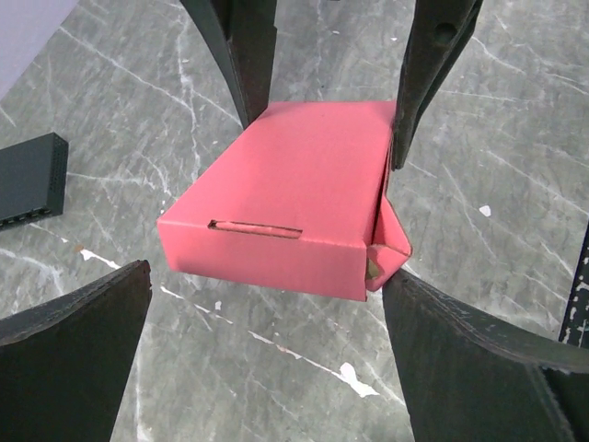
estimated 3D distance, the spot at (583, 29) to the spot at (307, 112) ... 34.2 cm.
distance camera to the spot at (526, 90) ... 37.6 cm.
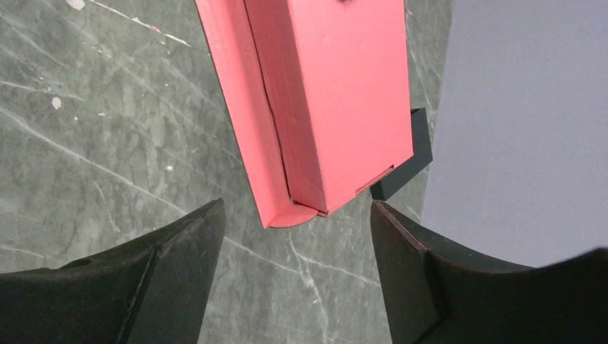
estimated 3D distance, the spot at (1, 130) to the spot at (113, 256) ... 21.1 cm.
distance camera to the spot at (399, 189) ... 54.7 cm.
